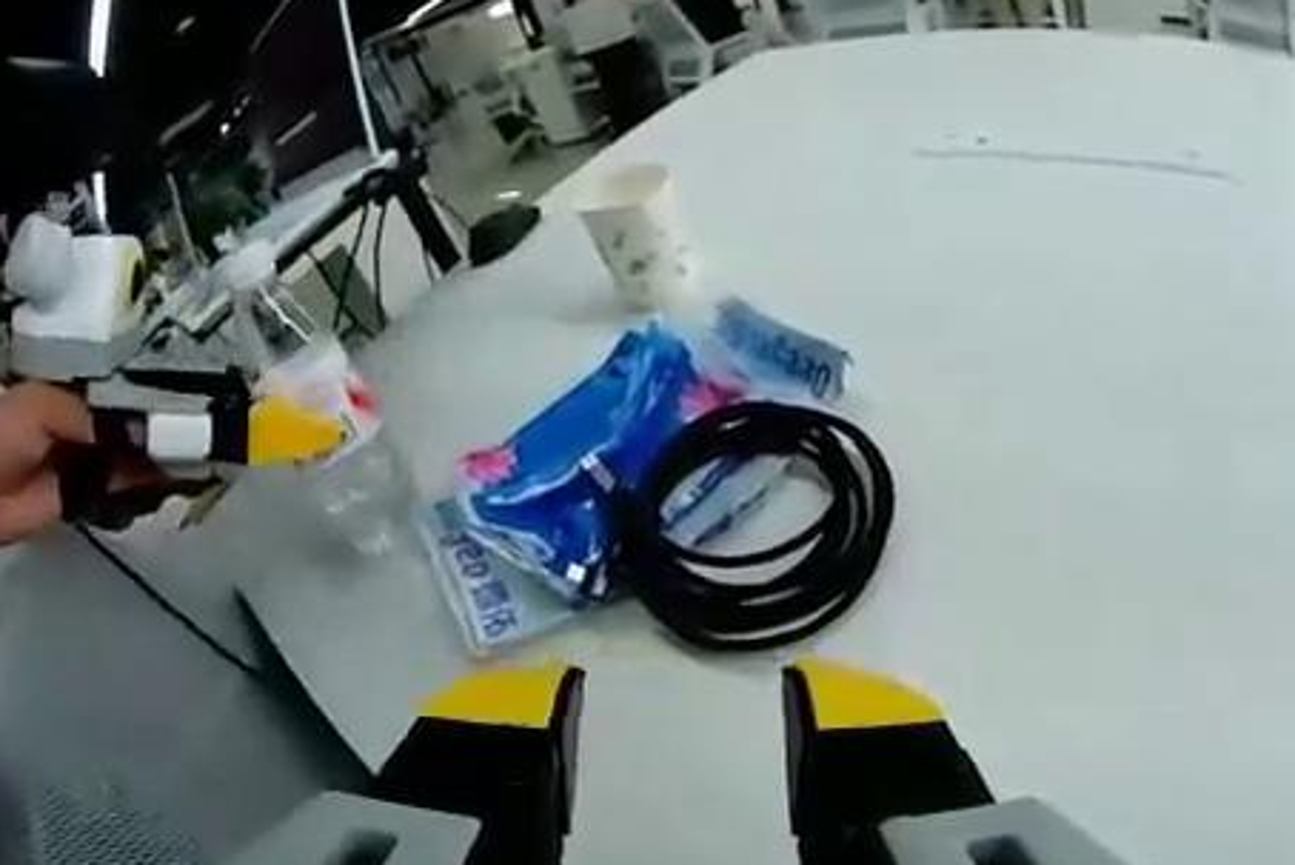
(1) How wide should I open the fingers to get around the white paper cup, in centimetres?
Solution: 5.2 cm.
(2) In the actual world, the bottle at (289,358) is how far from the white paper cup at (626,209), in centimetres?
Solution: 20.9 cm.
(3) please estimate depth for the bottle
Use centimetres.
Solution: 24.4 cm.
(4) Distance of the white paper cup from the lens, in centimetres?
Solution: 35.2 cm.
